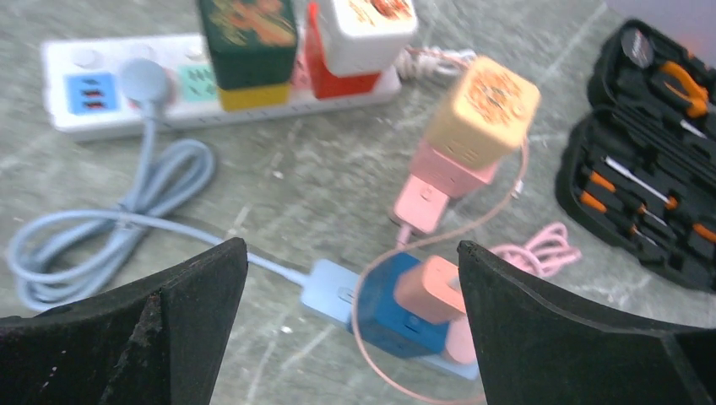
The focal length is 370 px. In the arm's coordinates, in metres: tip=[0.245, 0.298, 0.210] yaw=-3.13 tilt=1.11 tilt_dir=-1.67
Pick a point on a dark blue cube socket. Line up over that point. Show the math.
Dark blue cube socket: pixel (398, 332)
Going straight down, the gripper lands at: (315, 266)
Offset right in the picture: about 0.055 m
Offset up in the picture: about -0.048 m
Picture right, in the arm's axes = (cos(yaw), sin(yaw)) = (cos(-3.13), sin(-3.13)) = (-1.000, -0.012)
Picture up, in the arm's axes = (-sin(yaw), cos(yaw)) = (0.012, -1.000)
Move = offset right * picture right + offset up * picture up = 0.055 * (-1.000, -0.012) + (-0.048) * (0.012, -1.000) = (-0.056, 0.047) m
Goal = tip + move = (0.245, 0.298) + (-0.056, 0.047) = (0.189, 0.345) m
Length of the move = sqrt((-0.056)^2 + 0.047^2) = 0.073 m
Already lined up (within 0.02 m)? 0.073 >= 0.02, so no
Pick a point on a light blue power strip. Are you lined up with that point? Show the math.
Light blue power strip: pixel (327, 297)
Going straight down, the gripper lands at: (315, 266)
Offset right in the picture: about 0.011 m
Offset up in the picture: about -0.025 m
Picture right, in the arm's axes = (cos(yaw), sin(yaw)) = (cos(-3.13), sin(-3.13)) = (-1.000, -0.012)
Picture up, in the arm's axes = (-sin(yaw), cos(yaw)) = (0.012, -1.000)
Move = offset right * picture right + offset up * picture up = 0.011 * (-1.000, -0.012) + (-0.025) * (0.012, -1.000) = (-0.011, 0.025) m
Goal = tip + move = (0.245, 0.298) + (-0.011, 0.025) = (0.234, 0.323) m
Length of the move = sqrt((-0.011)^2 + 0.025^2) = 0.027 m
Lined up (within 0.02 m)? 0.027 >= 0.02, so no
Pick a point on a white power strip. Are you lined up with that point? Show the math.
White power strip: pixel (93, 58)
Going straight down, the gripper lands at: (315, 266)
Offset right in the picture: about -0.190 m
Offset up in the picture: about 0.166 m
Picture right, in the arm's axes = (cos(yaw), sin(yaw)) = (cos(-3.13), sin(-3.13)) = (-1.000, -0.012)
Picture up, in the arm's axes = (-sin(yaw), cos(yaw)) = (0.012, -1.000)
Move = offset right * picture right + offset up * picture up = -0.190 * (-1.000, -0.012) + 0.166 * (0.012, -1.000) = (0.192, -0.164) m
Goal = tip + move = (0.245, 0.298) + (0.192, -0.164) = (0.437, 0.134) m
Length of the move = sqrt(0.192^2 + (-0.164)^2) = 0.253 m
Lined up (within 0.02 m)? 0.253 >= 0.02, so no
